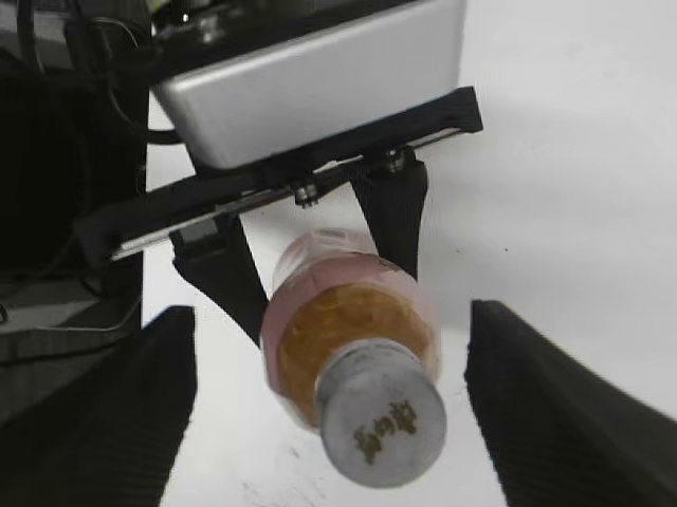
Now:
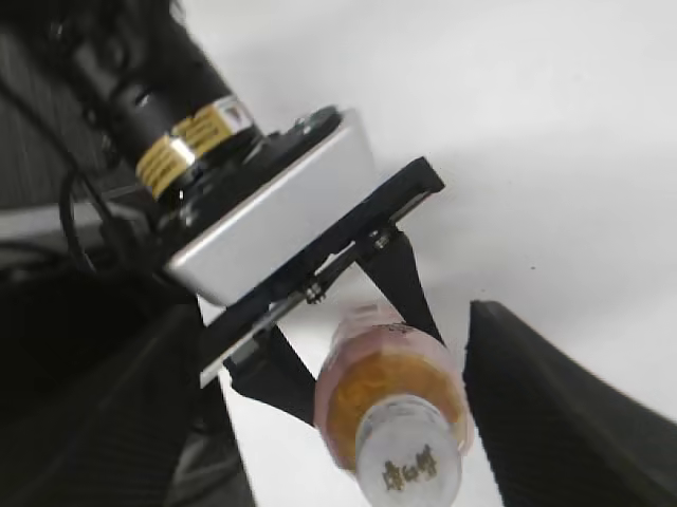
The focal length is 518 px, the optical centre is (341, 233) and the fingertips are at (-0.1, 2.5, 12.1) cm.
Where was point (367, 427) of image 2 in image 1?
[340, 369]
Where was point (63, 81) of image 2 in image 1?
out of view
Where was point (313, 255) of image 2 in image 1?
[325, 151]
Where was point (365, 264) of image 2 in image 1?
[368, 183]
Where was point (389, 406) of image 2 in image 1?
[369, 350]
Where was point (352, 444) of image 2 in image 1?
[311, 380]
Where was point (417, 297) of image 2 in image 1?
[411, 238]
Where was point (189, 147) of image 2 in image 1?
out of view
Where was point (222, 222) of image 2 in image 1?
[250, 57]
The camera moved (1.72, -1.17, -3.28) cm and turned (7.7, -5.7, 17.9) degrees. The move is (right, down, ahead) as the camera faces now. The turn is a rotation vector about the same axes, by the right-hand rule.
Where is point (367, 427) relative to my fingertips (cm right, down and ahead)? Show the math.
Same point in image 1: (340, 369)
Lens distortion: small
Without the rotation = (340, 369) rotated by (-7.7, 5.7, -17.9) degrees = (448, 432)
Parallax in x = 448 - 367 = 81 px
Pixels from centre = 448 - 341 = 107 px
Depth = (focal length * move right - pixels from centre * move ahead) / parallax = (518 * 1.72 - 107 * (-3.28)) / 81 = (890.96 - (-350.96)) / 81 = 1241.92 / 81 = 15.3 cm
Right of the camera = (x - centre x) * depth / focal length = (367 - 341) * 15.3 / 518 = 0.8 cm
Down from the camera = (y - centre y) * depth / focal length = (427 - 233) * 15.3 / 518 = 5.7 cm
Offset = (right, down, depth) - fingertips = (0.8, 5.7, 15.3) - (-0.1, 2.5, 12.1) = (0.9, 3.2, 3.2) cm
Between the fingers? no
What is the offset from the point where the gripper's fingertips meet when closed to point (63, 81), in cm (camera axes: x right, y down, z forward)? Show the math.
Same point in image 1: out of view, so can't triangulate
Depth ≈ 20.6 cm
Right of the camera ≈ -10.9 cm
Down from the camera ≈ -6.0 cm
Offset = (right, down, depth) - fingertips = (-10.9, -6.0, 20.6) - (-0.1, 2.5, 12.1) = (-10.8, -8.5, 8.5) cm
Between the fingers? no
